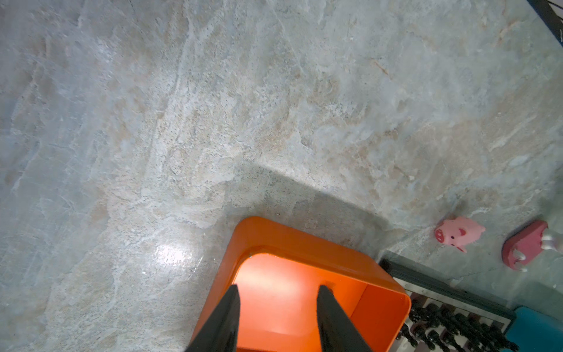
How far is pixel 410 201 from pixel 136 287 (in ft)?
1.028

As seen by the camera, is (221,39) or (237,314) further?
(221,39)

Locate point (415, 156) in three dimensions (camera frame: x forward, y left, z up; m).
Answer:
(0.229, -0.159, 0.026)

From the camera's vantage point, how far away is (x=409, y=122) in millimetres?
218

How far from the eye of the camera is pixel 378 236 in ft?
0.800

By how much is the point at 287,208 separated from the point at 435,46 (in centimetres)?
21.9

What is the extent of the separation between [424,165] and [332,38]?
6.76 inches

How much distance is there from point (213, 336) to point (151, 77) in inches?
6.89

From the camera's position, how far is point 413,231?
0.255m

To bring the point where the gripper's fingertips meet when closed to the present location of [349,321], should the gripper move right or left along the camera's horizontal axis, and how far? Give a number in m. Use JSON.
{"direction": "right", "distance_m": 0.027}

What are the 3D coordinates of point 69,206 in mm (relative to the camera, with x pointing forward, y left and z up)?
(166, 175, -20)

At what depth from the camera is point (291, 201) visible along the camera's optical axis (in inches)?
8.20

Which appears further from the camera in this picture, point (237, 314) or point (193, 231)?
point (193, 231)

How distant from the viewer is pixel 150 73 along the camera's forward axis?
0.516 feet

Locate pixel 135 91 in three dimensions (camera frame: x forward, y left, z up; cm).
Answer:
(15.8, 11.4, 6.6)

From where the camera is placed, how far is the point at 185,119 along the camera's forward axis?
0.170m

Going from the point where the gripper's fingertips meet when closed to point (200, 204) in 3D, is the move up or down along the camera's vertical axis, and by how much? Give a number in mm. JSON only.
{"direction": "up", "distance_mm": 29}

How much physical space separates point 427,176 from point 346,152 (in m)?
0.114

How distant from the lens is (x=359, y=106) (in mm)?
201

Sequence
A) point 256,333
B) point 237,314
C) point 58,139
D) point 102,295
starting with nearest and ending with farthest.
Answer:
1. point 237,314
2. point 58,139
3. point 102,295
4. point 256,333

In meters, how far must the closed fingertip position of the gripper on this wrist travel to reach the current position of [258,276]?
0.131

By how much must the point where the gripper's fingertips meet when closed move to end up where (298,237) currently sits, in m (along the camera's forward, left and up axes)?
(0.101, -0.021, -0.002)

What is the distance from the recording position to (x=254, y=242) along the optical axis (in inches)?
6.18

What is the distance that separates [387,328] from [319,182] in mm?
162

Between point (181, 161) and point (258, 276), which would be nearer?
point (181, 161)

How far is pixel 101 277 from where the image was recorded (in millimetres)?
184

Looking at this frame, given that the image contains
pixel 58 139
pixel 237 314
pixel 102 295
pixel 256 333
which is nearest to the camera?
pixel 237 314
